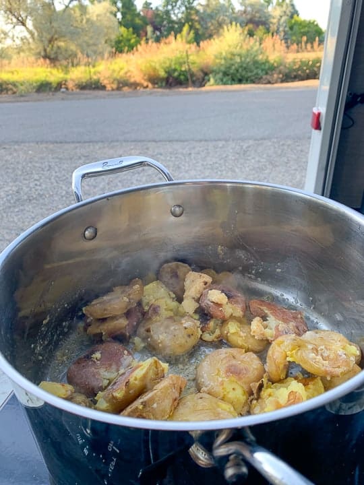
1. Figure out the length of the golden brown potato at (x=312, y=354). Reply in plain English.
The longest side of the golden brown potato at (x=312, y=354) is approximately 6.7 centimeters.
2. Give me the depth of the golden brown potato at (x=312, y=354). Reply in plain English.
Looking through the camera, the golden brown potato at (x=312, y=354) is about 47.1 centimeters away.
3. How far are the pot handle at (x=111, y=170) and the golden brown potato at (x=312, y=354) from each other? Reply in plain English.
The real-world distance between the pot handle at (x=111, y=170) and the golden brown potato at (x=312, y=354) is approximately 22.5 centimeters.
